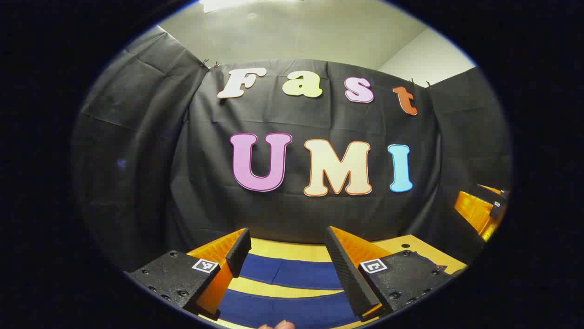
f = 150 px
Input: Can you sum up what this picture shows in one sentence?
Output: A fisheye view shows two black and orange gripper jaws in front of a black cloth backdrop with colourful letters spelling "Fast UMI", above a blue and yellowish surface.
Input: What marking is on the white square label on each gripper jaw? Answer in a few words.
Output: A black-and-white, tag-like pattern
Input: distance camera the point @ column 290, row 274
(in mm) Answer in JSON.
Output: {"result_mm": 408}
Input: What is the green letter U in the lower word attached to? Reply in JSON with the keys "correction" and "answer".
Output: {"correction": "The letter U is purple, not green.", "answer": "a black cloth backdrop"}
